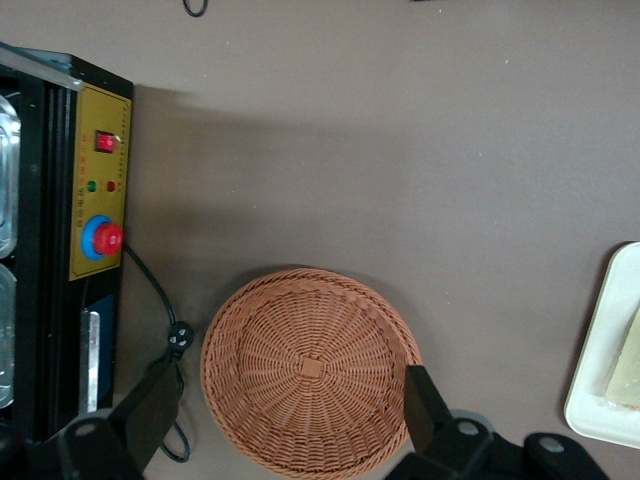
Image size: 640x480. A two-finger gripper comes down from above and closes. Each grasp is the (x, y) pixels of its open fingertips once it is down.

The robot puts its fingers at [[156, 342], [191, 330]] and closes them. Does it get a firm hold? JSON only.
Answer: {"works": false, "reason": "blocked"}

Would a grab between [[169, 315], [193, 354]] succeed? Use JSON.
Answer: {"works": true}

